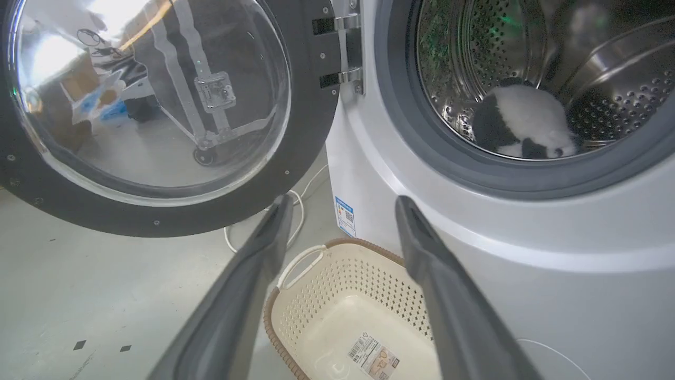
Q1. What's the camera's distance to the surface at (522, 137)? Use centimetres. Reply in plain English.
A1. It's 43.4 cm away.

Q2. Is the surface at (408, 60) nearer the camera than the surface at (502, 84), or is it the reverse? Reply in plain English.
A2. The surface at (408, 60) is nearer the lens.

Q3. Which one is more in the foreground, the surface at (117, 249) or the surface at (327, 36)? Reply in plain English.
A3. Closer: the surface at (327, 36)

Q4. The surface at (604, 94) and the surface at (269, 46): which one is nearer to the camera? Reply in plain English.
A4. The surface at (269, 46), I think.

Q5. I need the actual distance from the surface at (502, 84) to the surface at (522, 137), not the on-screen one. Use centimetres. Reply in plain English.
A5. I get 10.8 cm.

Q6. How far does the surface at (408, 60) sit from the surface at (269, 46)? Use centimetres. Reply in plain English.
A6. It's about 20.8 cm.

